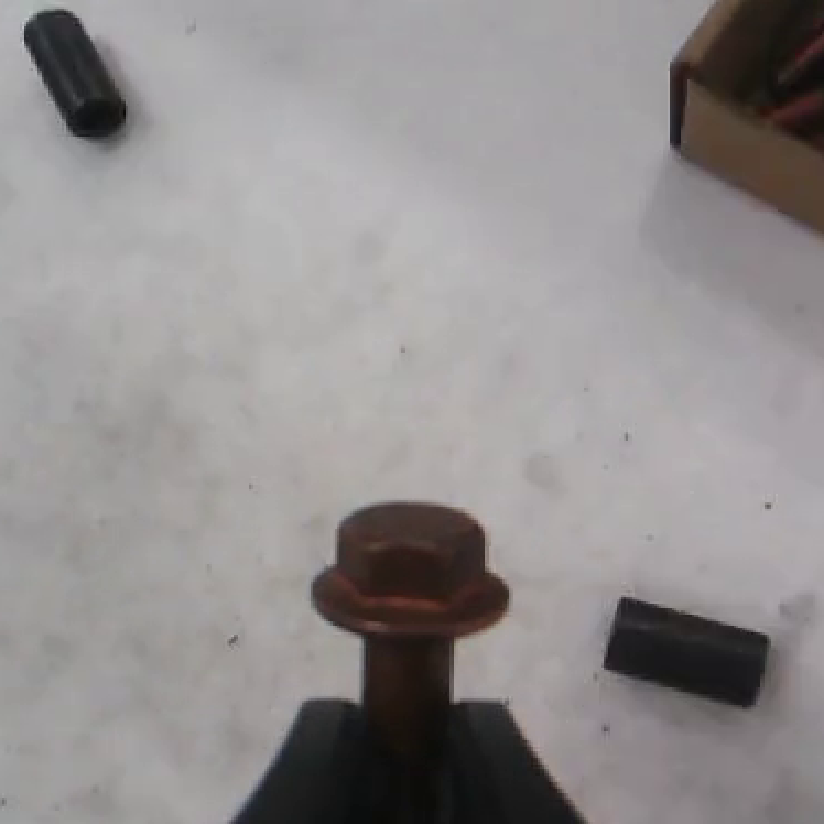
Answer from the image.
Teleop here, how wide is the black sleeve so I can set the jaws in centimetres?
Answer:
Approximately 1.8 cm.
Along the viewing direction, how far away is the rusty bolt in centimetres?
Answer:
Approximately 10.7 cm.
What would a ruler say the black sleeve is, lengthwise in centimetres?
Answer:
Approximately 3.3 cm.
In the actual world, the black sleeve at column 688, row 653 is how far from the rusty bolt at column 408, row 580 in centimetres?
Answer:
Approximately 15.1 cm.
